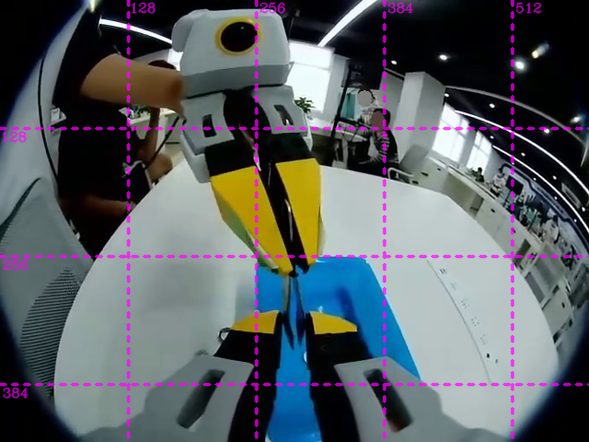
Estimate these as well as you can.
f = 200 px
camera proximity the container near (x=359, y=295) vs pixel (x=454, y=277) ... The container near (x=359, y=295)
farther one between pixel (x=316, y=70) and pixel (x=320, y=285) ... Pixel (x=316, y=70)
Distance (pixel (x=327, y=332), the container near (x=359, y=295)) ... 138 mm
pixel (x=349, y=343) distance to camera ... 72 mm
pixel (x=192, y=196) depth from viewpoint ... 352 mm
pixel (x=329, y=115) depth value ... 3695 mm
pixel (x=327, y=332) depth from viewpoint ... 82 mm
